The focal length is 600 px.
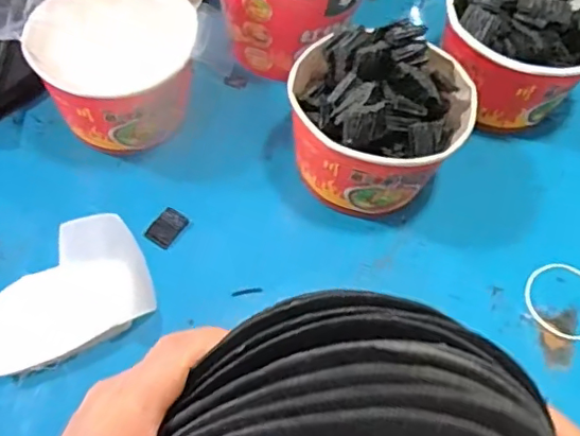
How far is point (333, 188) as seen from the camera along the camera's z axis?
1.362 ft

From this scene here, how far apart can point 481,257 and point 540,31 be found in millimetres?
163

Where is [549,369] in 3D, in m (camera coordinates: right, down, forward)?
(0.164, 0.095, 0.402)

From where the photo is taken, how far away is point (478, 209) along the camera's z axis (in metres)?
0.452

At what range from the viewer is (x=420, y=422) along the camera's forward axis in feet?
0.691

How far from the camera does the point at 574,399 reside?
1.291 feet

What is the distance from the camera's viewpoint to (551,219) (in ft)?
1.506

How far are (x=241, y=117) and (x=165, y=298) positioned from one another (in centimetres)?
17.2

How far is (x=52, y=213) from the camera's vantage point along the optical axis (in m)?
0.424

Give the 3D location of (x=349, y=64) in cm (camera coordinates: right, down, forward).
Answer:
(3.8, -10.1, 39.1)

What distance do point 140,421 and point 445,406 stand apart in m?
0.131

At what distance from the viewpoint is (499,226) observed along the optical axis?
44.9cm

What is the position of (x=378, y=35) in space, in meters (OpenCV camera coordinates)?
(0.058, -0.122, 0.396)

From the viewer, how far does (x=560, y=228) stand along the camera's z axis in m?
0.456

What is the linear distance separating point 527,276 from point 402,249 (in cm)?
8.7

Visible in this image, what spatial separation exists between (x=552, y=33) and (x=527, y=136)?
0.292ft

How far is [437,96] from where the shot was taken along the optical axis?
39.0 centimetres
